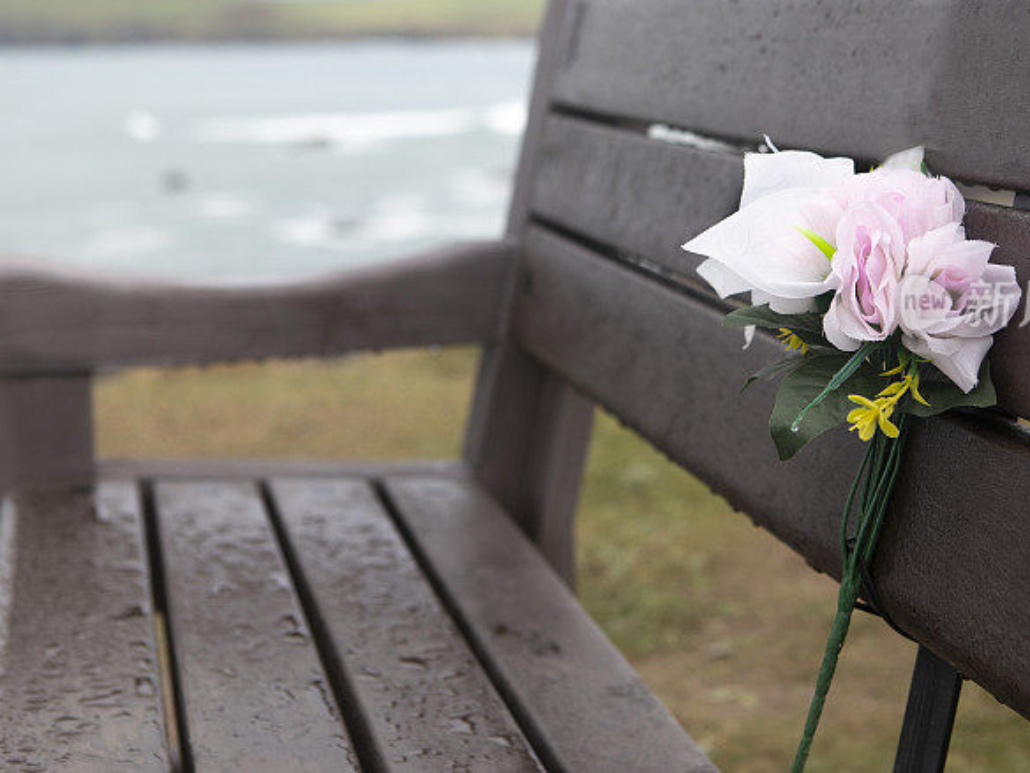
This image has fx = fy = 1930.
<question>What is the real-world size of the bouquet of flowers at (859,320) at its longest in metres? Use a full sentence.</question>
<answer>Measured along its longest side, the bouquet of flowers at (859,320) is about 0.32 meters.</answer>
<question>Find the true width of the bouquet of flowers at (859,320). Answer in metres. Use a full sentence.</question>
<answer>The true width of the bouquet of flowers at (859,320) is 0.15 meters.</answer>
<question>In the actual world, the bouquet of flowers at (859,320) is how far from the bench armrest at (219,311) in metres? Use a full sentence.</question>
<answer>A straight line from the bouquet of flowers at (859,320) to the bench armrest at (219,311) would be 0.69 meters long.</answer>
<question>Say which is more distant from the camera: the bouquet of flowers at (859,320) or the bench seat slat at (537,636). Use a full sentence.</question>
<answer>Comparing the bench seat slat at (537,636) and the bouquet of flowers at (859,320), the more distant object is the bench seat slat.</answer>
